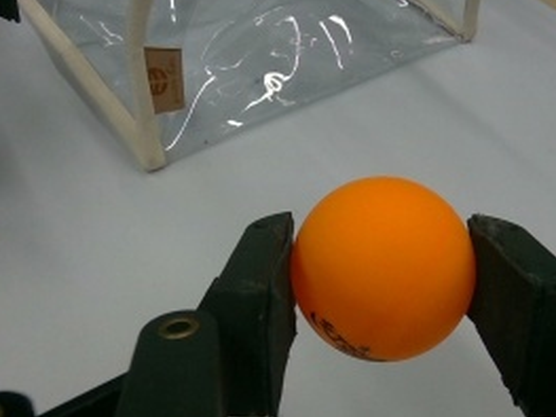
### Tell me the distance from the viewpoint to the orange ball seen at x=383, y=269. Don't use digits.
Three inches.

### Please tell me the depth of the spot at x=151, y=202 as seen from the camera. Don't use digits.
Nine inches.

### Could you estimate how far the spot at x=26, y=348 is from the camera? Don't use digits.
Eight inches.

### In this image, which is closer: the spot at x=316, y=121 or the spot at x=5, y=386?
The spot at x=5, y=386.

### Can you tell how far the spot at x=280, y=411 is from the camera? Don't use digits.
Seven inches.

